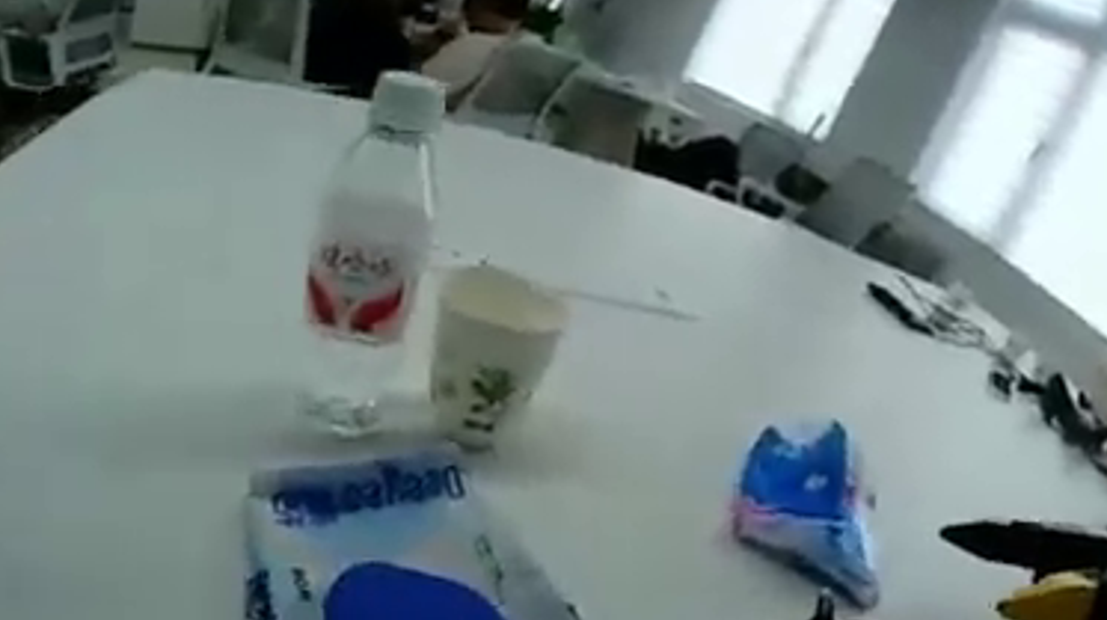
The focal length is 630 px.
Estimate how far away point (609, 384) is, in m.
0.454
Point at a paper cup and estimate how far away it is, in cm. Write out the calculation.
Pixel: (500, 324)
Edge pixels: (435, 338), (537, 379)
Apparent size = sqrt((537 - 435)**2 + (379 - 338)**2) = 110 px
True size ~ 5.6 cm
Distance = focal length * true size / apparent size = 630 * 5.6 / 110 = 32.1 cm
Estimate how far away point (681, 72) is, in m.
4.342
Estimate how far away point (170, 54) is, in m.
3.332
